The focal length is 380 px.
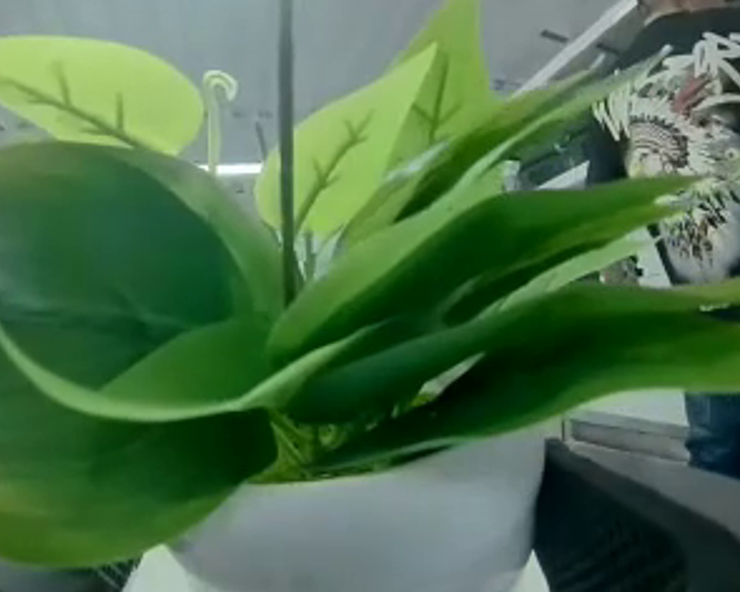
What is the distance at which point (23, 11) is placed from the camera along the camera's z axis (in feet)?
4.758

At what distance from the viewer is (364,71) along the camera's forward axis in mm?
2968

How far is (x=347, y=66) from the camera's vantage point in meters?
2.874

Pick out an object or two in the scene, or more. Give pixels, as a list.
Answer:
- white pot [354,590]

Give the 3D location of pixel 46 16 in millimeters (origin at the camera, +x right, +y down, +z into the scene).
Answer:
(-2090, -1790, 1566)

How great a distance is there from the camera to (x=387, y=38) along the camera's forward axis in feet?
8.519

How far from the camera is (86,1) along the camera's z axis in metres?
1.585

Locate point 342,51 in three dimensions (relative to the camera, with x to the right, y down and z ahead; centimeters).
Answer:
(-19.2, -195.4, 267.8)

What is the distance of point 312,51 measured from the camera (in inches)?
103.03

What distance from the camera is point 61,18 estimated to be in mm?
1634

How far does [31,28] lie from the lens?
1610 mm
